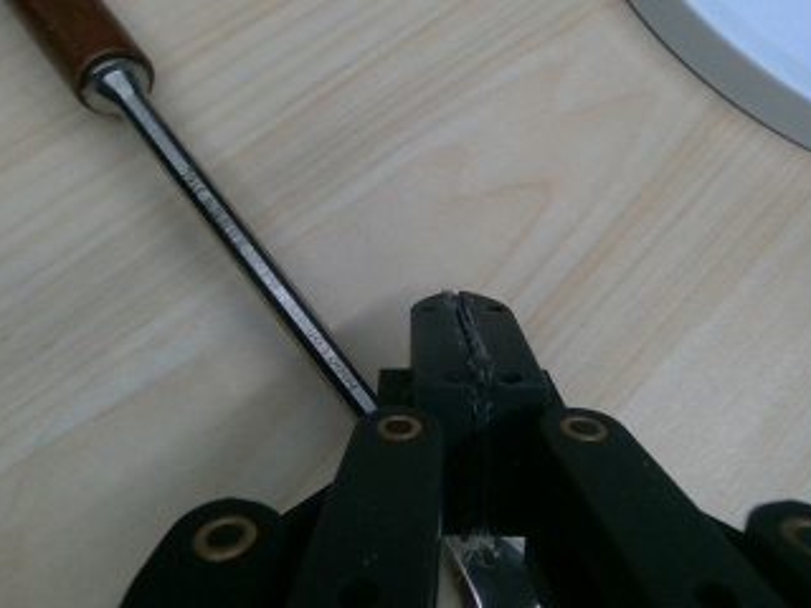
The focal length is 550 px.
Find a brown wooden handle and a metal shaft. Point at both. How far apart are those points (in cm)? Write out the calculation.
Brown wooden handle: at (74, 26), depth ≈ 11.7 cm
Metal shaft: at (115, 84), depth ≈ 11.6 cm
Offset across the image ≈ 1.6 cm
Depth offset = 11.7 - 11.6 = 0.1 cm
Straight-line distance = √(offset across the image² + depth offset²) = √(1.6² + 0.1²) = 1.6 cm
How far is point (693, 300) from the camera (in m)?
0.13
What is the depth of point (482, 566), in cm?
8.7
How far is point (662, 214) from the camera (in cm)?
13.3
